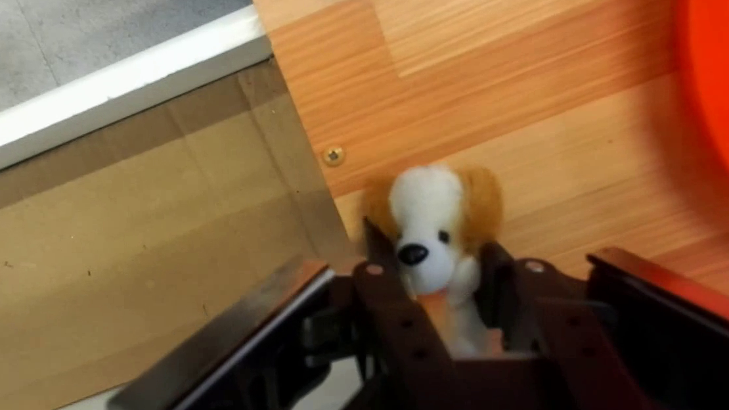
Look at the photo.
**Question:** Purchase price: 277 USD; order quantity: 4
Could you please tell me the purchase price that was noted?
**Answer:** The purchase price noted is 277 USD.

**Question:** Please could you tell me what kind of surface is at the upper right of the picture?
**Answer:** A wood-grain surface

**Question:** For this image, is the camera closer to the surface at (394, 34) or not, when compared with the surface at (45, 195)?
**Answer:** Yes

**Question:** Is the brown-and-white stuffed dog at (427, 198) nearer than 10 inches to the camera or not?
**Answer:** Yes

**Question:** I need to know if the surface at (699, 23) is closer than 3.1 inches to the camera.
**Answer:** No

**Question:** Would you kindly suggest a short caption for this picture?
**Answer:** Gripper reaching a plush dog

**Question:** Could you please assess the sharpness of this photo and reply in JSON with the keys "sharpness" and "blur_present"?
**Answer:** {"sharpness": "soft", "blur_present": true}

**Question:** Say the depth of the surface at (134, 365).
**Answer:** 11.3 inches

